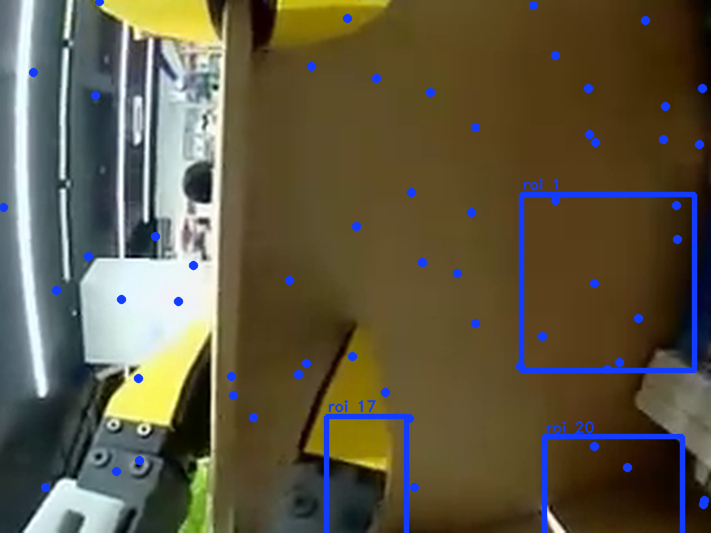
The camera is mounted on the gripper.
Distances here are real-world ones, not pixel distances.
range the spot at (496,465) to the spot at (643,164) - 13 centimeters
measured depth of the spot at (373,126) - 14 centimeters
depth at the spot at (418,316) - 16 centimeters
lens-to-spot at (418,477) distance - 18 centimeters
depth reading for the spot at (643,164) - 17 centimeters
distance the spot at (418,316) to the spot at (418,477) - 7 centimeters
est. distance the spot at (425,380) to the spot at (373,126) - 9 centimeters
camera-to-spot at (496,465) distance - 19 centimeters
